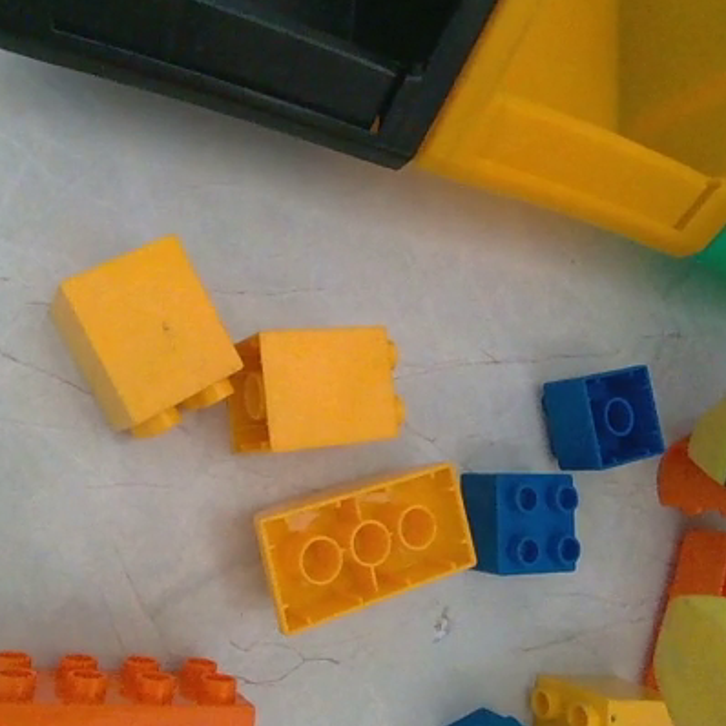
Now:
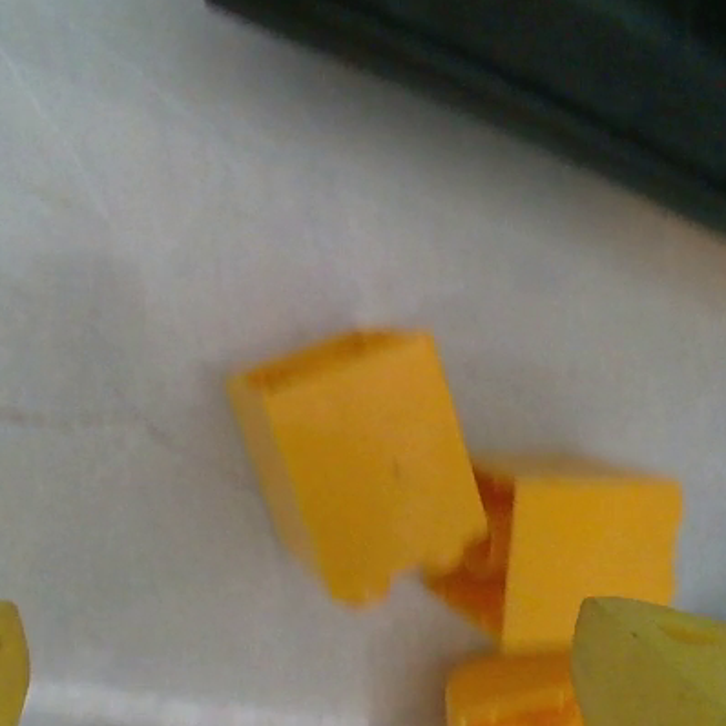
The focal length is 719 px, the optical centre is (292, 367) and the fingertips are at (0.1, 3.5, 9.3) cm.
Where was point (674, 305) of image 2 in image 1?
[388, 232]
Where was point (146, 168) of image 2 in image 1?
out of view
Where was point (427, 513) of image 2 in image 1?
[195, 357]
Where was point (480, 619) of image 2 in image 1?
[260, 446]
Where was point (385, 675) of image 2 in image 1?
[215, 527]
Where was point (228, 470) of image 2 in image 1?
[64, 376]
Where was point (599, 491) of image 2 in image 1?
[322, 336]
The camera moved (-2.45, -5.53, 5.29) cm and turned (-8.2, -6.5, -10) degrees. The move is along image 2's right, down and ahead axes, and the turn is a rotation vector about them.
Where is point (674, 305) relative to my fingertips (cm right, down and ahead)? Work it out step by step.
Same point in image 1: (388, 232)
Lens distortion: small
Corrected for the turn = (388, 232) rotated by (8.2, 6.5, 10) degrees = (511, 145)
Shift in x = 511 - 674 = -163 px
Pixels from centre = 511 - 292 = 219 px
Depth = (focal length × move right - pixels from centre × move ahead) / shift = (719 × (-2.45) - 219 × 5.29) / (-163) = (-1761.55 - 1158.51) / (-163) = -2920.06 / (-163) = 17.9 cm
Right of the camera = (x - centre x) × depth / focal length = (674 - 292) × 17.9 / 719 = 9.5 cm
Down from the camera = (y - centre y) × depth / focal length = (305 - 367) × 17.9 / 719 = -1.5 cm
Offset = (right, down, depth) - fingertips = (9.5, -1.5, 17.9) - (0.1, 3.5, 9.3) = (9.4, -5.0, 8.6) cm
Would closing now pinch that exact spot? no
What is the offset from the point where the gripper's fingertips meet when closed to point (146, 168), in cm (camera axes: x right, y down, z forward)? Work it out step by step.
Same point in image 1: out of view, so can't triangulate
Depth ≈ 13.6 cm
Right of the camera = (x - centre x) × depth / focal length = (146 - 292) × 13.6 / 719 = -2.8 cm
Down from the camera = (y - centre y) × depth / focal length = (168 - 367) × 13.6 / 719 = -3.8 cm
Offset = (right, down, depth) - fingertips = (-2.8, -3.8, 13.6) - (0.1, 3.5, 9.3) = (-2.9, -7.3, 4.3) cm
Would closing now pinch that exact spot? no
